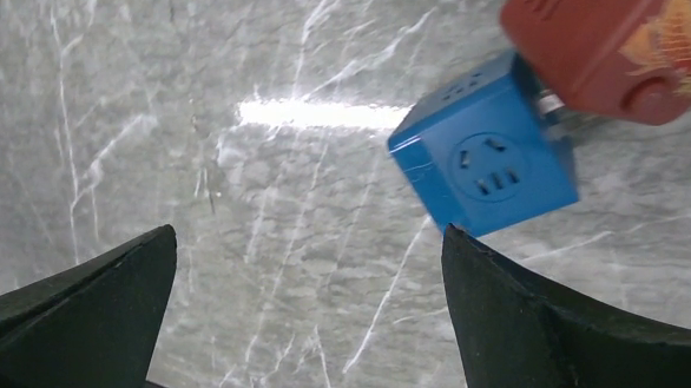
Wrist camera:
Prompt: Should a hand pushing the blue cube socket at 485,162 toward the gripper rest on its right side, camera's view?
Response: yes

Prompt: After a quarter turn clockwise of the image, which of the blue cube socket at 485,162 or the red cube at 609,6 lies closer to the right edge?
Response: the red cube

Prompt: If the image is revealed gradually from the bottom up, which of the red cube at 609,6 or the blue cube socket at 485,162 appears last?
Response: the red cube

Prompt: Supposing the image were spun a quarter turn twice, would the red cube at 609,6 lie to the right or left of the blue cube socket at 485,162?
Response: left

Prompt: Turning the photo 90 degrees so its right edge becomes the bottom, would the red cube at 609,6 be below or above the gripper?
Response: below

